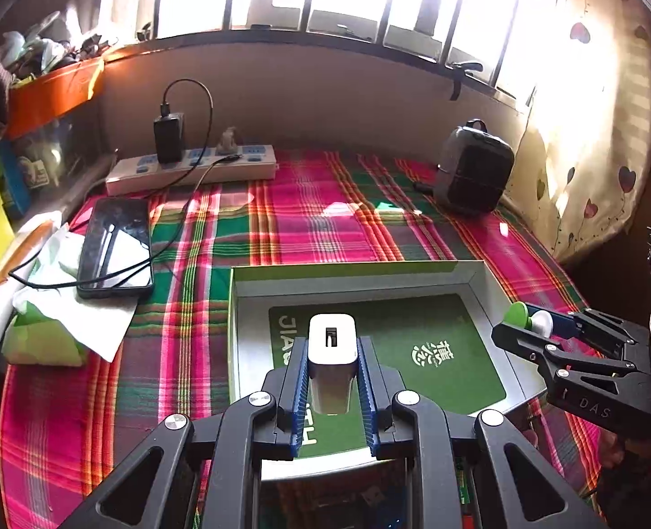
How far apart, point to point, are the phone at pixel (x=117, y=247) and the open box at pixel (x=479, y=278), in cm?
Answer: 36.6 cm.
Which is at less depth: the phone at pixel (x=117, y=247) or the surface at (x=240, y=155)?
Answer: The phone at pixel (x=117, y=247).
Is it the open box at pixel (x=479, y=278) or the white charger at pixel (x=331, y=341) that's farther from the camera?
Answer: The open box.
